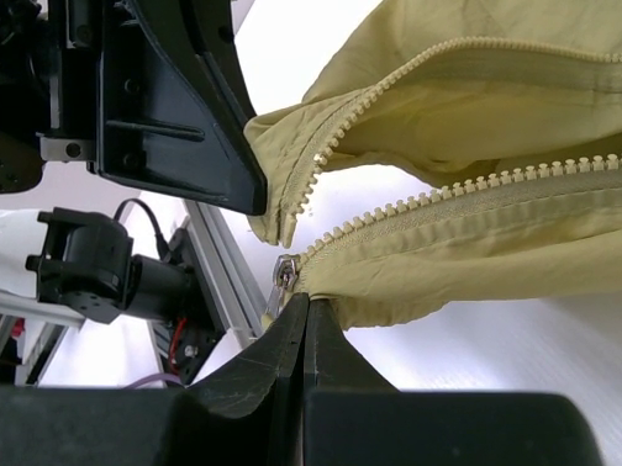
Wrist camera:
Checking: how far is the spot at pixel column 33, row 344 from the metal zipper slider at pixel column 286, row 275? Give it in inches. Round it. 43
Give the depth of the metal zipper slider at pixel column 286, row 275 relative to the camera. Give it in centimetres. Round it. 15
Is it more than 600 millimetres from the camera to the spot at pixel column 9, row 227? No
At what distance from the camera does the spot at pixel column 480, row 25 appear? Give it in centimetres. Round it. 26
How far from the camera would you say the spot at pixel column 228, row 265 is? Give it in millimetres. 480
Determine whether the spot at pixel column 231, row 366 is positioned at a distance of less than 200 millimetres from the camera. Yes
